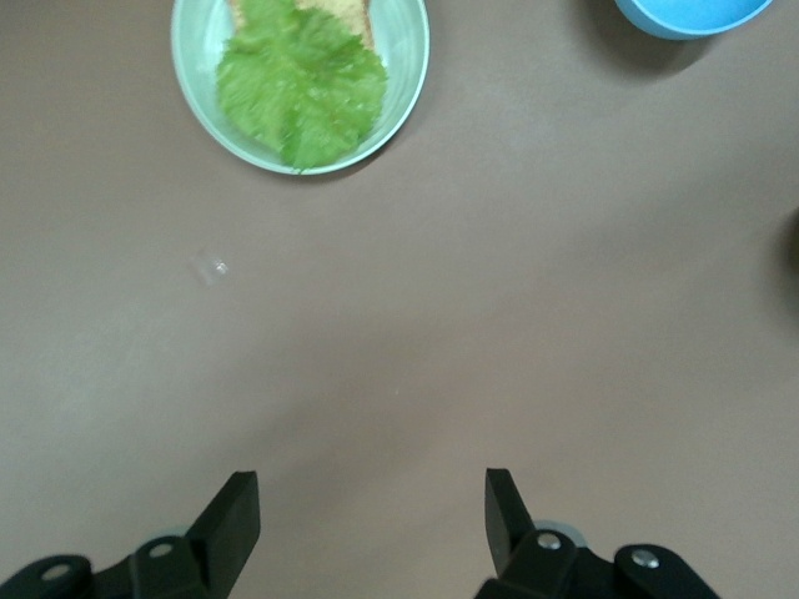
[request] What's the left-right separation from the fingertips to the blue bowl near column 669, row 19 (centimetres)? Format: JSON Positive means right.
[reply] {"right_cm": 21.9}
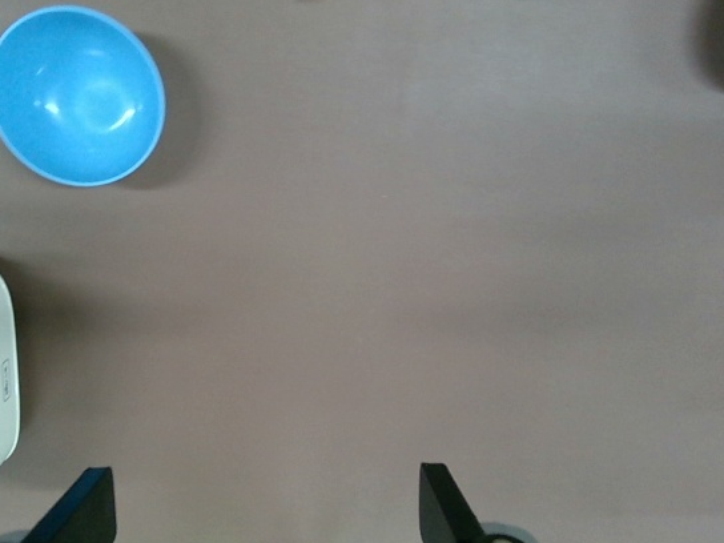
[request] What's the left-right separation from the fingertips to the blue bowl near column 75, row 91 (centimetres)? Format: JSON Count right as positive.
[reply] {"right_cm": -18.5}
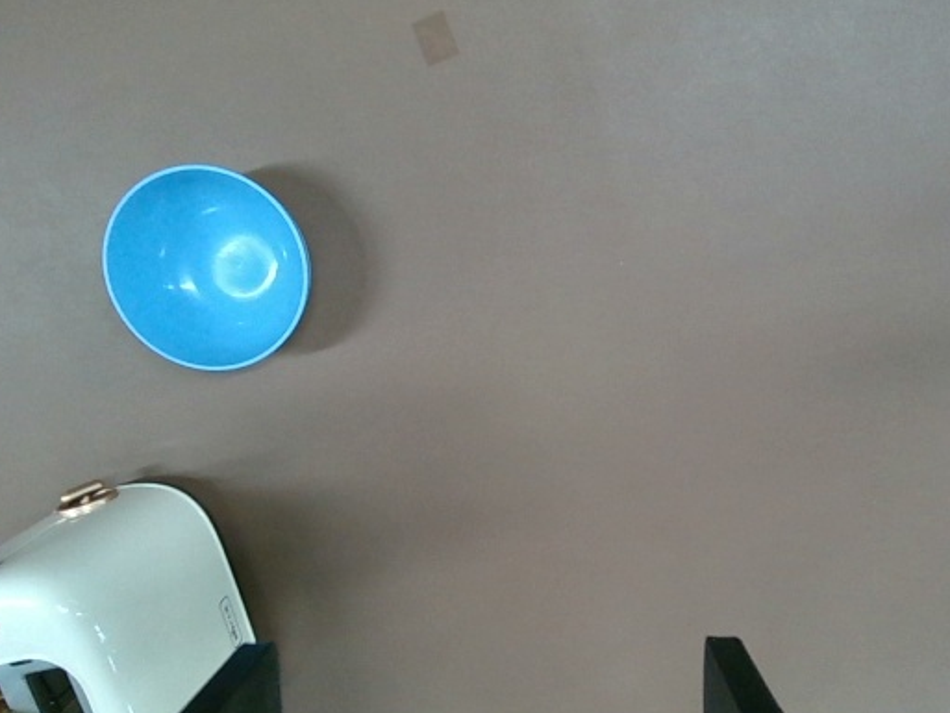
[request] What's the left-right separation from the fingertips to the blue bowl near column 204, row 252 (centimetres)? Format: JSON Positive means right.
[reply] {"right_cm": -22.9}
